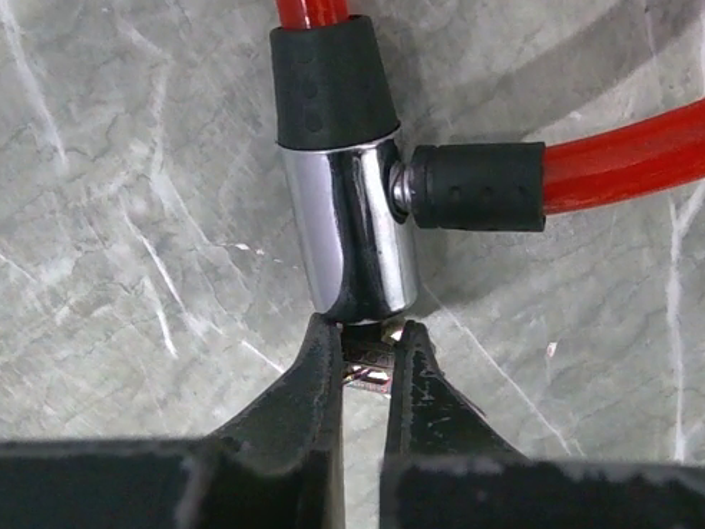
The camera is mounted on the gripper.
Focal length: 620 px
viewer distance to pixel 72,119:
14 cm.
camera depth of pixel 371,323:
13 cm.
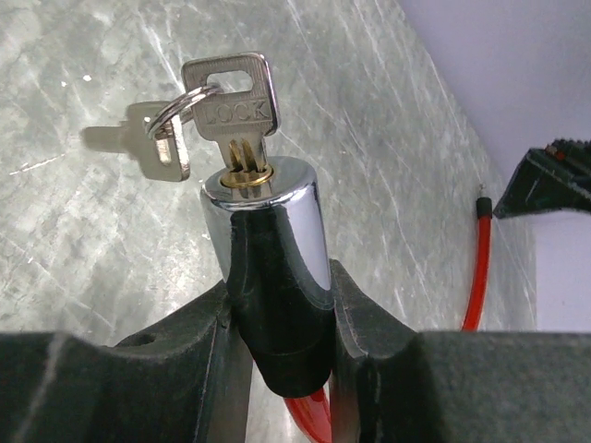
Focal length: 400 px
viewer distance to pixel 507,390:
3 cm.
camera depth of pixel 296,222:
8 cm.
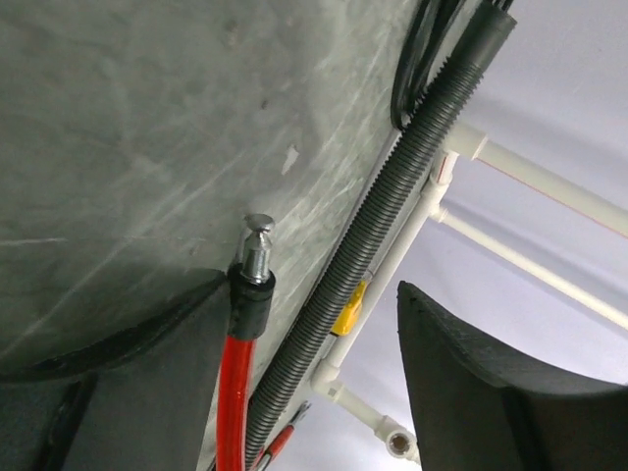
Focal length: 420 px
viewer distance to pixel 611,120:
43 cm.
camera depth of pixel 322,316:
30 cm.
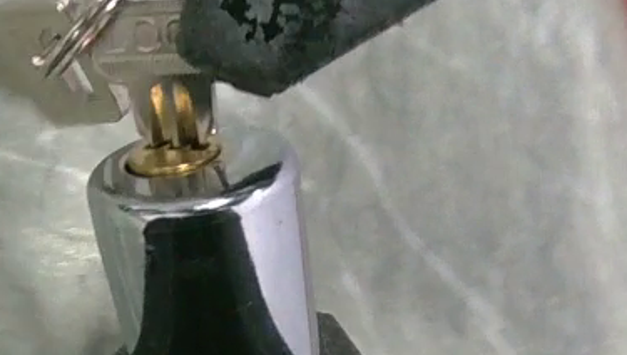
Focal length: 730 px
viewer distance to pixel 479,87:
27 cm.
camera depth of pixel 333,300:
19 cm.
